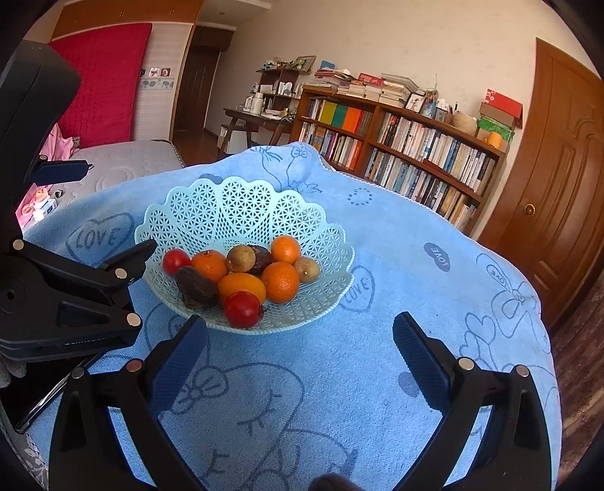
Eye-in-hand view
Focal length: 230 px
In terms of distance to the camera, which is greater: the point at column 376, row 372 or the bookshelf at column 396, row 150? the bookshelf at column 396, row 150
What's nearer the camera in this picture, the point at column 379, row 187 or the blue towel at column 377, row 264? the blue towel at column 377, row 264
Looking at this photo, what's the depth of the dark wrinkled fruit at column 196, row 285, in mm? around 166 mm
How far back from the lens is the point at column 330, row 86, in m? around 1.423 m
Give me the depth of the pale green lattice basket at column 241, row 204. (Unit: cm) around 29.5 cm
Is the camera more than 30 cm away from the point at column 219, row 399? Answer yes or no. no
